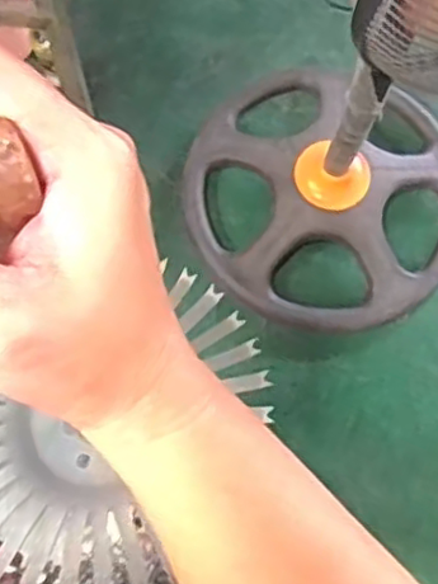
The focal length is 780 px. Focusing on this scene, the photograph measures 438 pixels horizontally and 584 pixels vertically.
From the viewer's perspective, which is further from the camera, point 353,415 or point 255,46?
point 255,46

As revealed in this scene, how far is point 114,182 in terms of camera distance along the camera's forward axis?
0.670 feet

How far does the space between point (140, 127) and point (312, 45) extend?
37.2 cm

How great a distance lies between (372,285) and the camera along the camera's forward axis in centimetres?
132.3

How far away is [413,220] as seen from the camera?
1363 mm

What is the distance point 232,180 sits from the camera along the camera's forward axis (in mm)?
1366

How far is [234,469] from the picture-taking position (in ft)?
0.779

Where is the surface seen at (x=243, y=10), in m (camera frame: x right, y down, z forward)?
(0.045, -0.542, 1.465)

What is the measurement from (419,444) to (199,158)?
610mm

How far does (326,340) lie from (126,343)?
112.6 cm

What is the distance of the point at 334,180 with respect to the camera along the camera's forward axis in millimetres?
1306

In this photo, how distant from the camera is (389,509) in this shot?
4.085 feet

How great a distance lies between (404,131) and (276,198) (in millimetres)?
330

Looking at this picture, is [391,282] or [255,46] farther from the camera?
[255,46]

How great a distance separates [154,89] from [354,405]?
2.306ft

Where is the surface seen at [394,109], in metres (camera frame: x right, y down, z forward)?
(0.337, -0.350, 1.463)

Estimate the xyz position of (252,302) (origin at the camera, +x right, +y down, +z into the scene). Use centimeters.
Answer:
(5.5, 1.7, 131.0)

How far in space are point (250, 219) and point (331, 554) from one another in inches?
44.83

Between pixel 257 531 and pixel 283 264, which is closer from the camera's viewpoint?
pixel 257 531

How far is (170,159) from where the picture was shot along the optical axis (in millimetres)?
1446

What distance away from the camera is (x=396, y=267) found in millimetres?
1324

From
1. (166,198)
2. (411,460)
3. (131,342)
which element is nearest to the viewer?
(131,342)

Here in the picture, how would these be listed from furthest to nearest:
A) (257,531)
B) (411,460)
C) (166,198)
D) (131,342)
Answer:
(166,198), (411,460), (257,531), (131,342)
